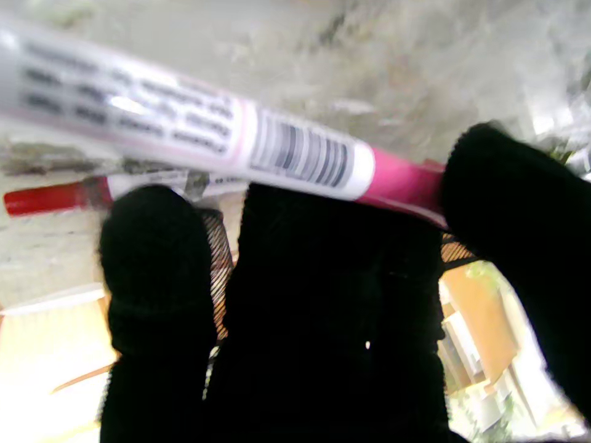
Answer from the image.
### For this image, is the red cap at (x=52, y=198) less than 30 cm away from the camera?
yes

